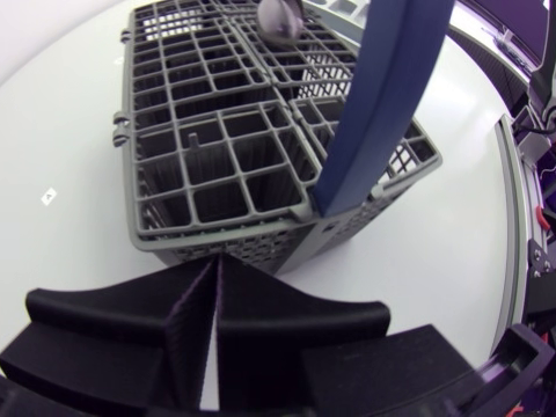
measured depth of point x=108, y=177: 8.3 inches.
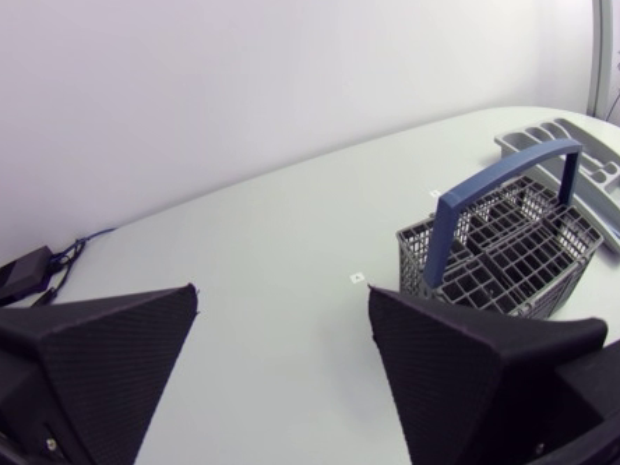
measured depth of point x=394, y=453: 10.3 inches.
